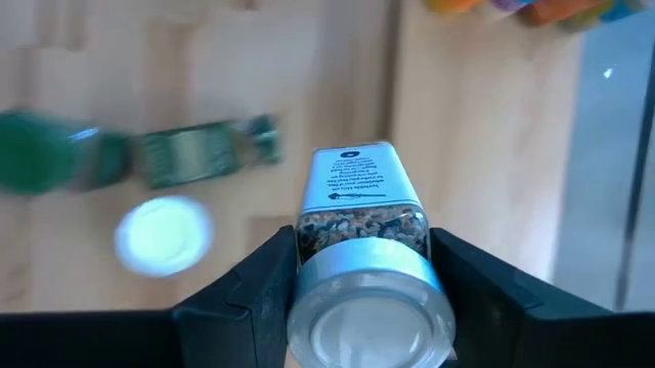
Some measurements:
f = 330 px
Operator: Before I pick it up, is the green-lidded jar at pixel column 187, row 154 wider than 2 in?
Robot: no
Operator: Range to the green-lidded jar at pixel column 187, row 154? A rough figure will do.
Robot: 25 cm
